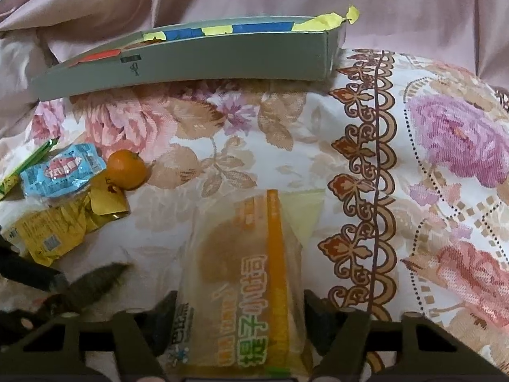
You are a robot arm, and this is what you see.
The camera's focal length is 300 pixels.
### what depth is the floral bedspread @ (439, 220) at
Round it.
Approximately 17 centimeters

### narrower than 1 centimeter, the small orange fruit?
No

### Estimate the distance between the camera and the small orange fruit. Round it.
Approximately 24 centimeters

